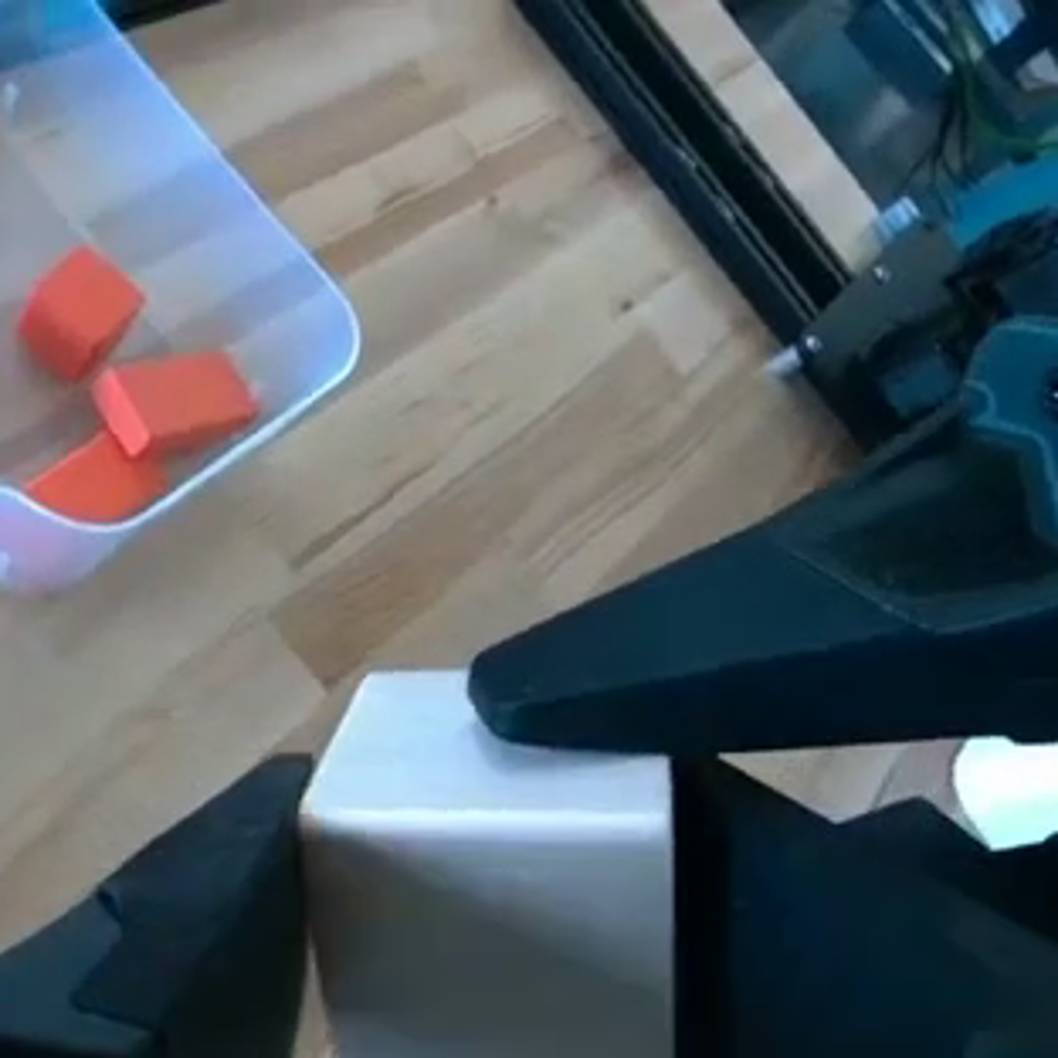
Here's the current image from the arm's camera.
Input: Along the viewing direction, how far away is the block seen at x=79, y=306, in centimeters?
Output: about 38.2 centimeters
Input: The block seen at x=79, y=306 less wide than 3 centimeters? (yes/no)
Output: no
